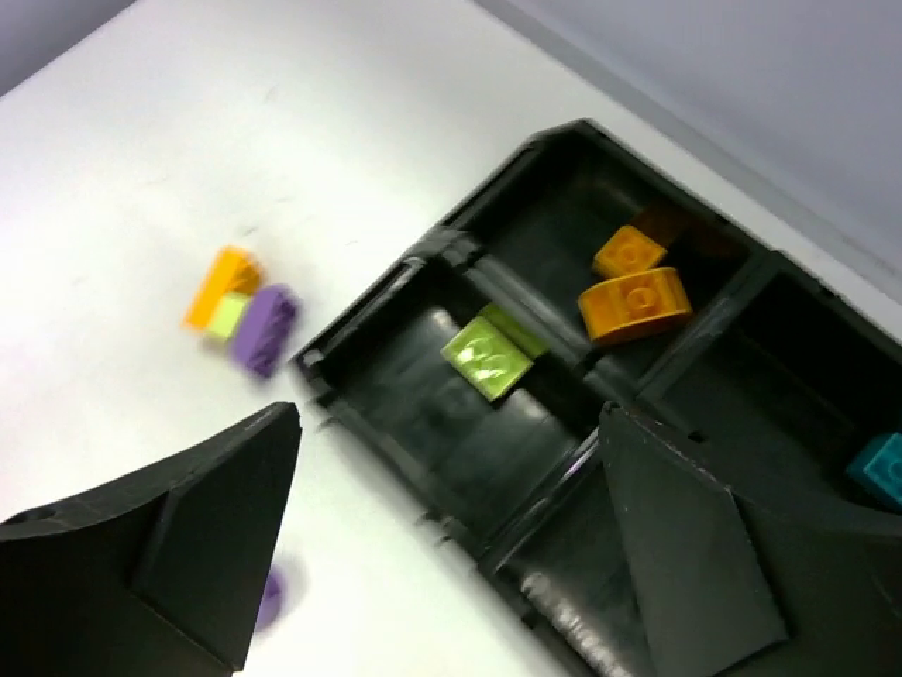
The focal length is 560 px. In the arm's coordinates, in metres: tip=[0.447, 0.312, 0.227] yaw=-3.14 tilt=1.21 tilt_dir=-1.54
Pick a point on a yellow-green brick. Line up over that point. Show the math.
Yellow-green brick: pixel (233, 303)
Where the gripper would land: (472, 489)
Gap right in the picture: about -0.162 m
Gap up in the picture: about 0.121 m
Picture right, in the arm's axes = (cos(yaw), sin(yaw)) = (cos(-3.14), sin(-3.14)) = (-1.000, -0.002)
Picture up, in the arm's axes = (-sin(yaw), cos(yaw)) = (0.002, -1.000)
Move = gap right * picture right + gap up * picture up = -0.162 * (-1.000, -0.002) + 0.121 * (0.002, -1.000) = (0.162, -0.121) m
New position = tip + move = (0.447, 0.312) + (0.162, -0.121) = (0.609, 0.191) m
Distance to move = sqrt(0.162^2 + (-0.121)^2) = 0.202 m
Lined up before the move (within 0.02 m)? 0.202 >= 0.02, so no
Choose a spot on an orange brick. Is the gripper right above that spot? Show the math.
Orange brick: pixel (634, 306)
Where the gripper would land: (472, 489)
Gap right in the picture: about 0.103 m
Gap up in the picture: about 0.106 m
Picture right, in the arm's axes = (cos(yaw), sin(yaw)) = (cos(-3.14), sin(-3.14)) = (-1.000, -0.002)
Picture up, in the arm's axes = (-sin(yaw), cos(yaw)) = (0.002, -1.000)
Move = gap right * picture right + gap up * picture up = 0.103 * (-1.000, -0.002) + 0.106 * (0.002, -1.000) = (-0.103, -0.106) m
New position = tip + move = (0.447, 0.312) + (-0.103, -0.106) = (0.344, 0.206) m
Distance to move = sqrt((-0.103)^2 + (-0.106)^2) = 0.148 m
Lined up (within 0.02 m)? 0.148 >= 0.02, so no
